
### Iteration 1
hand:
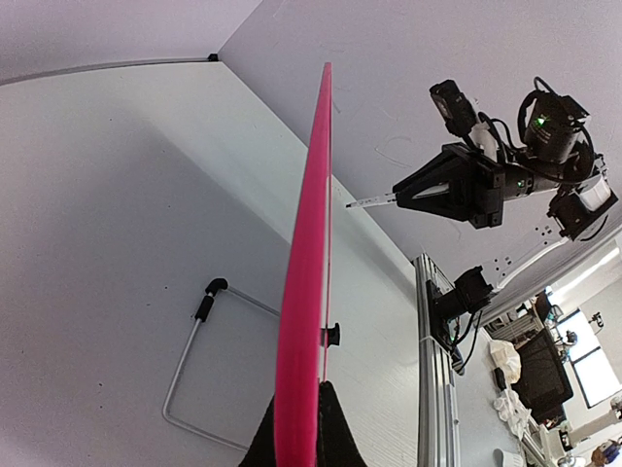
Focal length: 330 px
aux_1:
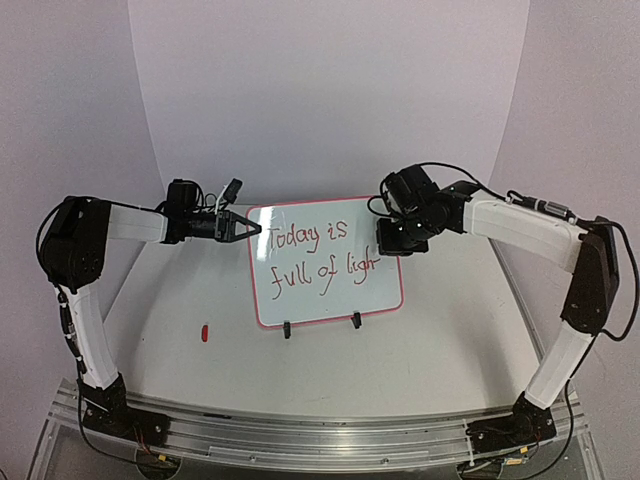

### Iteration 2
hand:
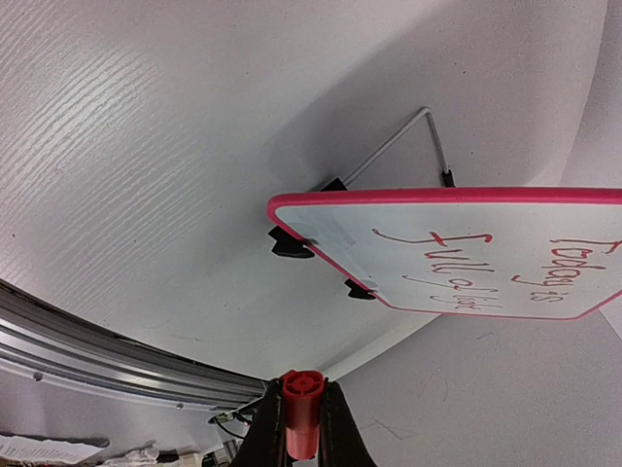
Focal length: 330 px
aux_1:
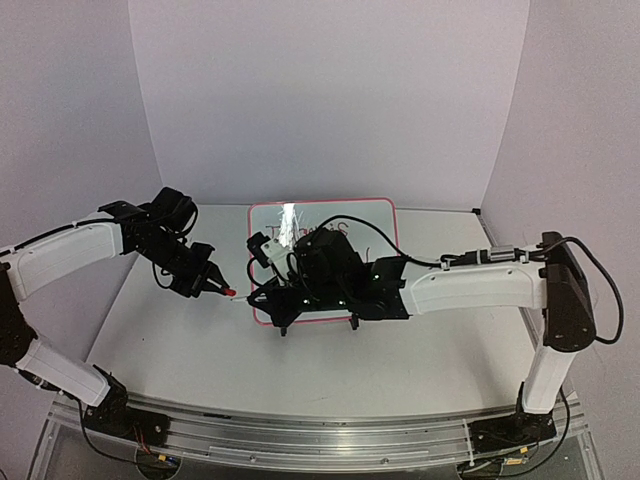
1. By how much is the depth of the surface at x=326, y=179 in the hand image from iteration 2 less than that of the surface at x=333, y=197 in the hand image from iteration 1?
43.0 cm
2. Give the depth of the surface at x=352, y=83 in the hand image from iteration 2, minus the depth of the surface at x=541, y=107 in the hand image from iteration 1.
-5.3 cm
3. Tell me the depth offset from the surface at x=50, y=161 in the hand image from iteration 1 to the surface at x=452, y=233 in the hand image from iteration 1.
about 51.2 cm
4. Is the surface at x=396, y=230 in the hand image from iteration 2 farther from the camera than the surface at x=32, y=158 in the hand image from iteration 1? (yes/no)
no
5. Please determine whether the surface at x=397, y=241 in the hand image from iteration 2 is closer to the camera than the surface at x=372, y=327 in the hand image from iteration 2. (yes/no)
yes
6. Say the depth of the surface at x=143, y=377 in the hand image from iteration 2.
about 34.0 cm
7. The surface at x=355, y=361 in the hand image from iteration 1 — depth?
about 41.1 cm
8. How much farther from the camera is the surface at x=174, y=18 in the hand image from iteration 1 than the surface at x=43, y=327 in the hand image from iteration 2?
25.6 cm
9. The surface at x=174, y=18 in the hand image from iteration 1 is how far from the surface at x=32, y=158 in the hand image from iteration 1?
about 38.5 cm
